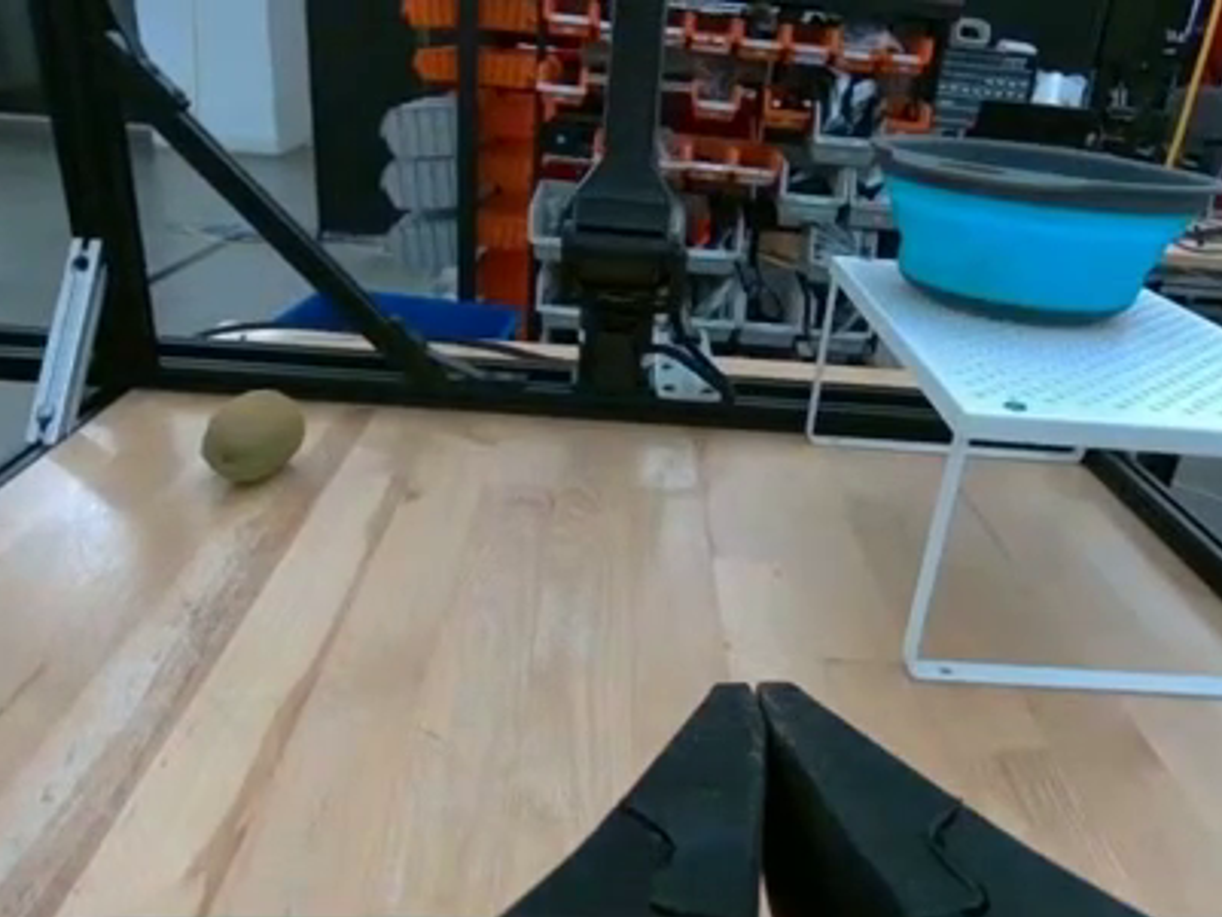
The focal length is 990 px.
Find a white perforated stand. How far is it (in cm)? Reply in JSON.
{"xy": [1147, 382], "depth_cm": 47.1}
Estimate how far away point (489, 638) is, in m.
0.478
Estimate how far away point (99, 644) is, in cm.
44.6
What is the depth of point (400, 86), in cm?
343.2
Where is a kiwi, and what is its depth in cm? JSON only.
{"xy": [254, 440], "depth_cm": 59.2}
